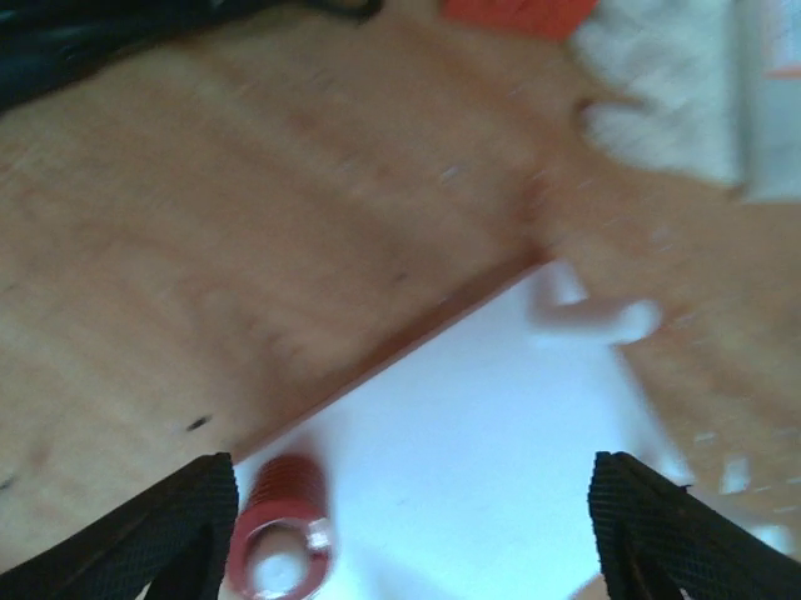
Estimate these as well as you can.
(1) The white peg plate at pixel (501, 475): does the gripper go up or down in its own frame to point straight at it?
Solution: Down
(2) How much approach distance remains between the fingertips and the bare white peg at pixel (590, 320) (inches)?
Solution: 2.7 inches
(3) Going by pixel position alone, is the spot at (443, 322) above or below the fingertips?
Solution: Above
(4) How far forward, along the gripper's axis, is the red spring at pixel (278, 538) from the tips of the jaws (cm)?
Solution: 2.1 centimeters
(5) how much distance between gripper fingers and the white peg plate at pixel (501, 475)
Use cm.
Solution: 11.7 centimeters
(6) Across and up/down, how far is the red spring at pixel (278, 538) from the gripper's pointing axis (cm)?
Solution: 3.7 centimeters left / 4.4 centimeters down
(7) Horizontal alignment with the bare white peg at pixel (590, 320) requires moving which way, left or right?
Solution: Right
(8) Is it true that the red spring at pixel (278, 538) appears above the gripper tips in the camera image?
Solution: No
